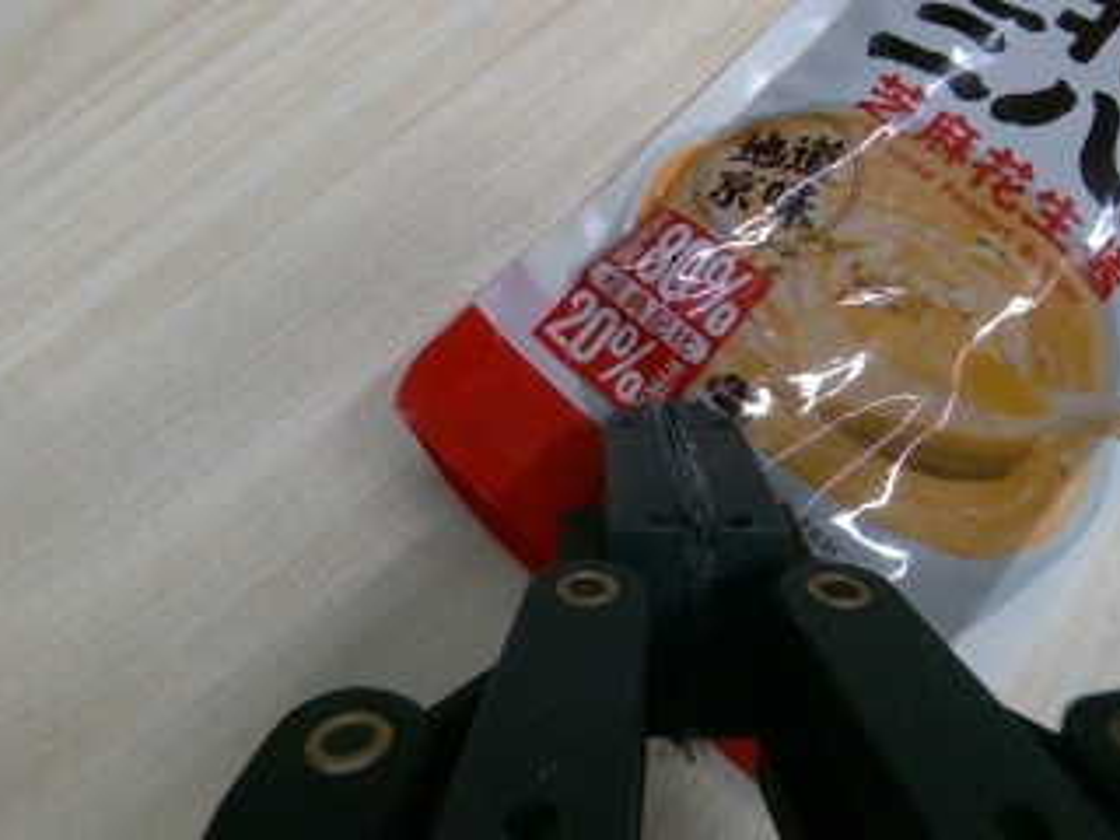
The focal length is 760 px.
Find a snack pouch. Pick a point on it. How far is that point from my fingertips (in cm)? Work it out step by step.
Where the fingertips would meet: pixel (663, 470), depth ≈ 11.4 cm
Snack pouch: pixel (925, 253), depth ≈ 10.8 cm
Forward = object depth - fingertip depth = 10.8 - 11.4 = -0.6 cm
Right of the fingertips ≈ 3.7 cm
Down from the fingertips ≈ -3.1 cm
Straight-line distance = sqrt(forward^2 + right^2 + down^2) = sqrt((-0.6)^2 + 3.7^2 + (-3.1)^2) = 4.9 cm
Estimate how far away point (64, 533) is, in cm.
11.1
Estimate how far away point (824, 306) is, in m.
0.108
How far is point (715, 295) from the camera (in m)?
0.111
